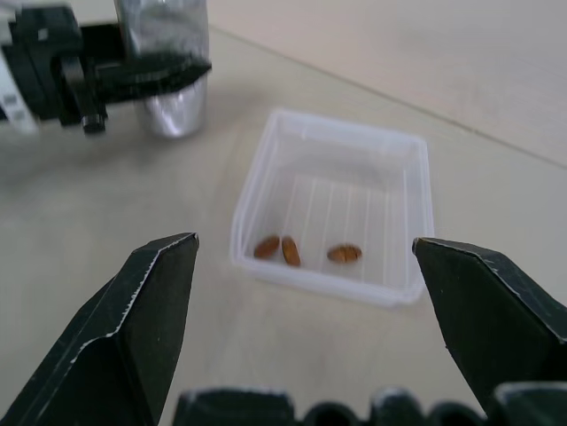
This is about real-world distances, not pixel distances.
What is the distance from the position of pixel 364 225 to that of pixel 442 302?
0.16m

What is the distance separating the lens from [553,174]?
29.9 centimetres

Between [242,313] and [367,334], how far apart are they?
0.07 m

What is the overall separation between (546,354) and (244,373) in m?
0.15

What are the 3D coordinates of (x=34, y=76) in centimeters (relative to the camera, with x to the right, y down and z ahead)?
(-13.1, -7.3, 18.5)

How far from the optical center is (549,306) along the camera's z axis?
0.06 m

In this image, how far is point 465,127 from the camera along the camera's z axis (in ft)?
1.09

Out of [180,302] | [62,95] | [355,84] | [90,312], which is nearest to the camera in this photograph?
[90,312]

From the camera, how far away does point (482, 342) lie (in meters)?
0.07

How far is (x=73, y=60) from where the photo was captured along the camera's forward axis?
18.7 cm

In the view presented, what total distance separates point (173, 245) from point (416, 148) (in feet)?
0.80

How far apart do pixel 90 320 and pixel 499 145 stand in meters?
0.36

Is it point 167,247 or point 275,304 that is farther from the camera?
point 275,304

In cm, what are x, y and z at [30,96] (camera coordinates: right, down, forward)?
(-13.7, -6.4, 19.0)

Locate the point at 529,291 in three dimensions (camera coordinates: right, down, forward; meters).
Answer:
(0.047, 0.015, 0.065)

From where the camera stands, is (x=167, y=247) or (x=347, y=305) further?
(x=347, y=305)

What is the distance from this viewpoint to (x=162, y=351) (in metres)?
0.07

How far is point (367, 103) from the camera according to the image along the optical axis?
341mm

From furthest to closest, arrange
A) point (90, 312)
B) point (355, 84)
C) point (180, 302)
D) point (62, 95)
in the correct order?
1. point (355, 84)
2. point (62, 95)
3. point (180, 302)
4. point (90, 312)

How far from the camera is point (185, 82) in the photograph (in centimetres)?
21.7

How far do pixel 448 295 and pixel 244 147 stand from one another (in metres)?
0.23

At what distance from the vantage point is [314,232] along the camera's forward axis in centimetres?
24.3

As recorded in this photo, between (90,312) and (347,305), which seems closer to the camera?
(90,312)
